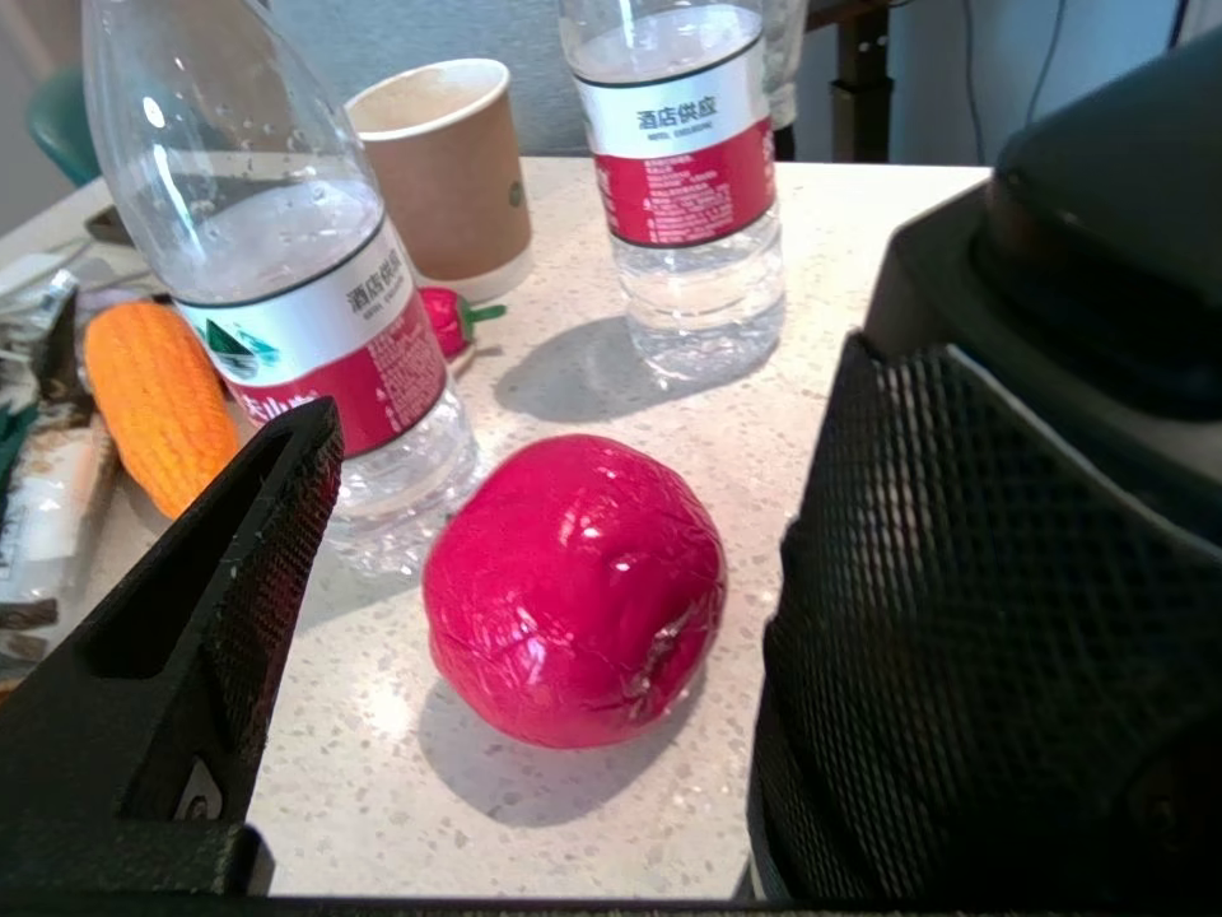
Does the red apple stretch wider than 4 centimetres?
yep
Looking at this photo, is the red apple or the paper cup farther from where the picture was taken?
the paper cup
